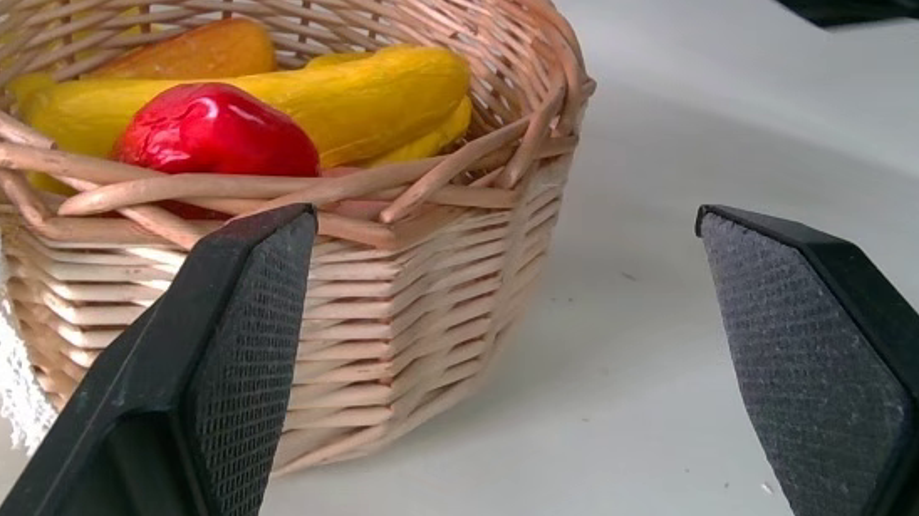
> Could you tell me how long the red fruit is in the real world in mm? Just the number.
36
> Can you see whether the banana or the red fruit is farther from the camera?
banana
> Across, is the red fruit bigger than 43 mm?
No
